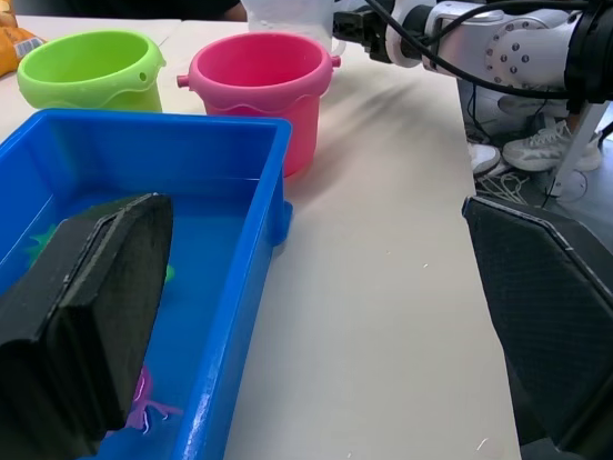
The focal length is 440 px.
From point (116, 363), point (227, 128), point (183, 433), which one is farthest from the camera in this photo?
point (227, 128)

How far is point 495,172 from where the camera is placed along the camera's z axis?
56.47 inches

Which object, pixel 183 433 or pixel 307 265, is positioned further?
pixel 307 265

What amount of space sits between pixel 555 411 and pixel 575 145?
1.402 metres

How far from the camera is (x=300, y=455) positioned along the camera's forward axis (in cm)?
21.1

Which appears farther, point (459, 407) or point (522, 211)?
point (459, 407)

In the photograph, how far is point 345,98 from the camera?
18.37 inches

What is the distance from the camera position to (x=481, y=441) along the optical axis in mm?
213

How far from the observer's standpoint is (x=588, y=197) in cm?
137.8

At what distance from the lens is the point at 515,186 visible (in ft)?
4.619

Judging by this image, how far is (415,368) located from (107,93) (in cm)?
28.9

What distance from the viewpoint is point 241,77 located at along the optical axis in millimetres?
380

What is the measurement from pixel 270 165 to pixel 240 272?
0.085 meters

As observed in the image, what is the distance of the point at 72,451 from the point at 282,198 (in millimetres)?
229

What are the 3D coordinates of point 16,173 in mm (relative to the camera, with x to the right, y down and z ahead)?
(-197, -38, 287)

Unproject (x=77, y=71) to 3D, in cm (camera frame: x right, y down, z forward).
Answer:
(-20.8, -14.4, 38.6)

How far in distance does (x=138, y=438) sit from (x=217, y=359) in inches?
2.92

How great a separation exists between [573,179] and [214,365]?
1.565 m

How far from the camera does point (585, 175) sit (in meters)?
1.456

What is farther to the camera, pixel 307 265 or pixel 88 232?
pixel 307 265

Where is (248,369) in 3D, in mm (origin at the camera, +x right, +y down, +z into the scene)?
(-32, 77, 239)

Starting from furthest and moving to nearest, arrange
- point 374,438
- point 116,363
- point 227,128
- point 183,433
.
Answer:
1. point 227,128
2. point 374,438
3. point 183,433
4. point 116,363

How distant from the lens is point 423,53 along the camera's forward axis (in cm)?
37.9
